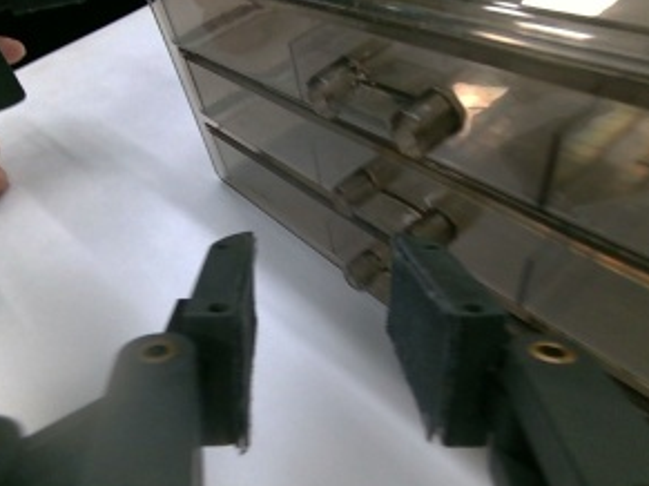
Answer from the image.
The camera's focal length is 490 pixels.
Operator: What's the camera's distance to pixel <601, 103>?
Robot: approx. 3.0 inches
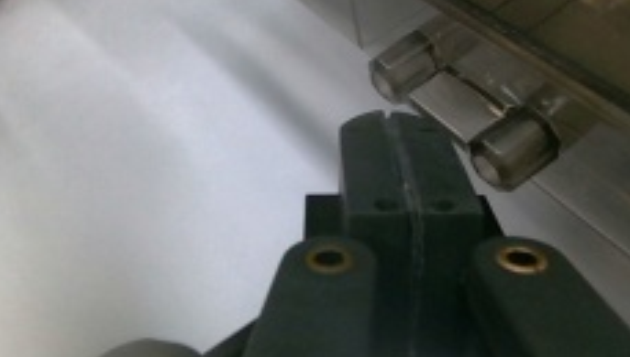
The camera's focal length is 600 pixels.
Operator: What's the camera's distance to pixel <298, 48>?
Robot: approx. 7.6 inches
